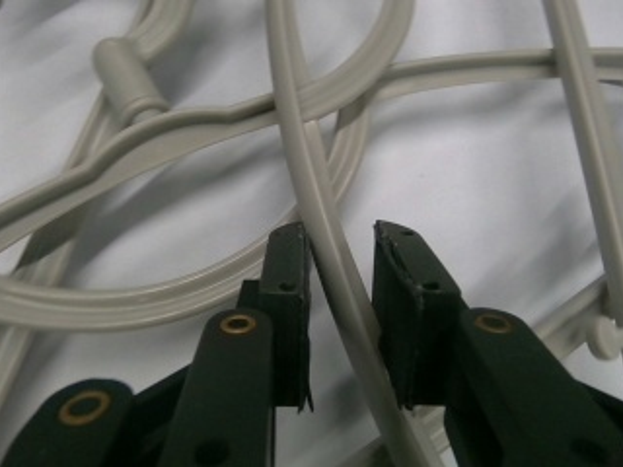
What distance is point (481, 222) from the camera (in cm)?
14.2

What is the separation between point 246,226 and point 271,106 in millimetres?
38

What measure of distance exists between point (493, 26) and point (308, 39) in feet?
0.247

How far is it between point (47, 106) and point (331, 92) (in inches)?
3.60

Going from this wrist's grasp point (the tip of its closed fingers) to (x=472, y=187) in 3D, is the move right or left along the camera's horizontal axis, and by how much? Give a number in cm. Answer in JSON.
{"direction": "right", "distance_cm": 4.9}

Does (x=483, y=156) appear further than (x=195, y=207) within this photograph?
Yes

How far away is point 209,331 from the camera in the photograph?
0.217 feet

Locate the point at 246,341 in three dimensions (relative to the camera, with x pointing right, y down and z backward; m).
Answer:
(-0.010, 0.017, -0.065)

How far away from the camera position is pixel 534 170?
151 mm

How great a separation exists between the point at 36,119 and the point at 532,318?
167 millimetres

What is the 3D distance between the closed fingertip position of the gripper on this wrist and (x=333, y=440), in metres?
0.049

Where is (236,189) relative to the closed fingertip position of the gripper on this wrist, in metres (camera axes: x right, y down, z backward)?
(-0.029, -0.021, -0.018)

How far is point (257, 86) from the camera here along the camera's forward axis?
0.144 meters

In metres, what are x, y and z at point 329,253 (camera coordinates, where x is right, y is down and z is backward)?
(0.004, 0.005, -0.094)

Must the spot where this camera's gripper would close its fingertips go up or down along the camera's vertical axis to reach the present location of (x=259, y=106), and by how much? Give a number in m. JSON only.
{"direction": "up", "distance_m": 0.040}

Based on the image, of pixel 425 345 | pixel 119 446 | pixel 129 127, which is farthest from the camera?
pixel 129 127

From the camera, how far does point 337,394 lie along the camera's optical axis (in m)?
0.119

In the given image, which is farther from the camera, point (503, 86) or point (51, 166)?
point (503, 86)

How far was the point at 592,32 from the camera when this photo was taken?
174 millimetres

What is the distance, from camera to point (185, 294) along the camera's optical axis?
0.322ft

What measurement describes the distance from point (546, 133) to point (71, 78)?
0.544ft

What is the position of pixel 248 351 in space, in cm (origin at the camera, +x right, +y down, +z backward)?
(-0.9, 1.8, -6.2)

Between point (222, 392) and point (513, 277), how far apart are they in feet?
0.368

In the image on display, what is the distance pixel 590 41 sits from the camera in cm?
17.2

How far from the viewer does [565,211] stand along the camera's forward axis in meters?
0.148

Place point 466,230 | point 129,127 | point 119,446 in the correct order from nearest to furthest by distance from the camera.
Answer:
point 119,446, point 129,127, point 466,230
